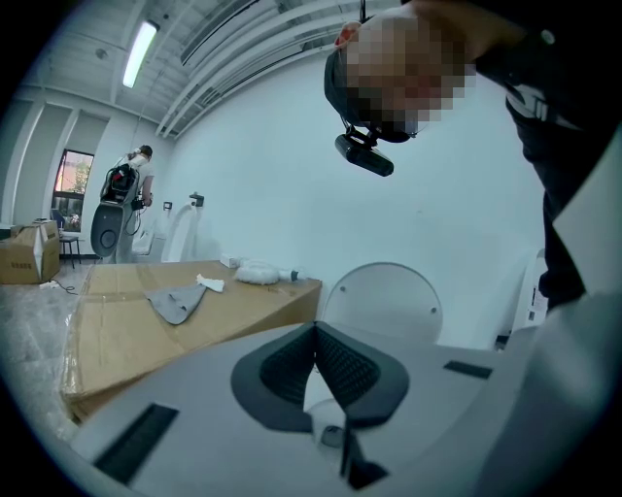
the point at (193, 188) depth estimate: 1302 mm.
grey rag pixel: (178, 304)
the round white lid depth (from camera): 381 mm.
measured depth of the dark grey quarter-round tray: No dark grey quarter-round tray in view.
